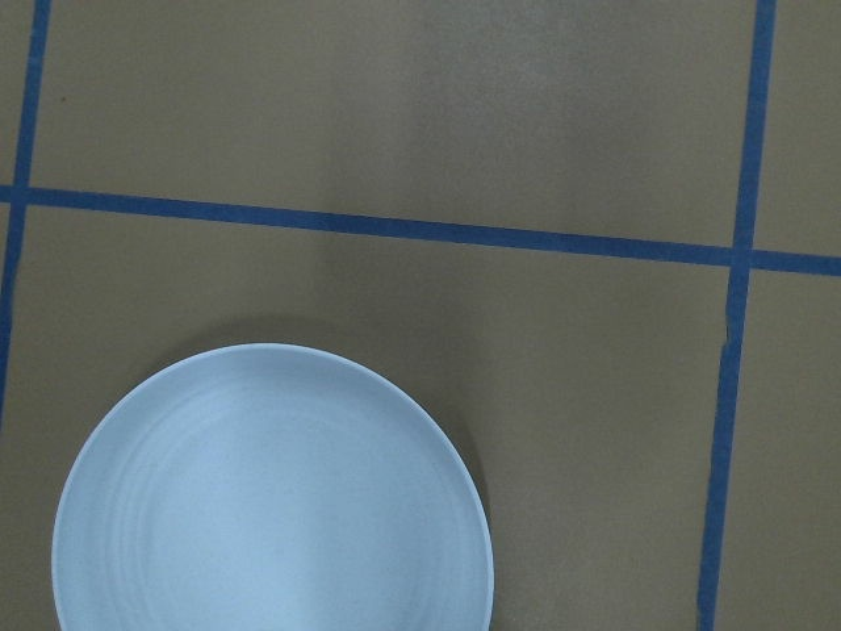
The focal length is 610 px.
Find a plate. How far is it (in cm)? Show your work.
Pixel: (267, 487)
Endpoints: (65, 487), (473, 487)
Apparent size = 473 − 65 = 408 px
Physical size ≈ 21.7 cm
Distance from the camera = focal length × physical size / apparent size = 610 × 21.7 / 408 = 32.4 cm
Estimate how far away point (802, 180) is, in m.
0.320
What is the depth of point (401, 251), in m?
0.337
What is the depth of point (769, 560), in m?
0.319
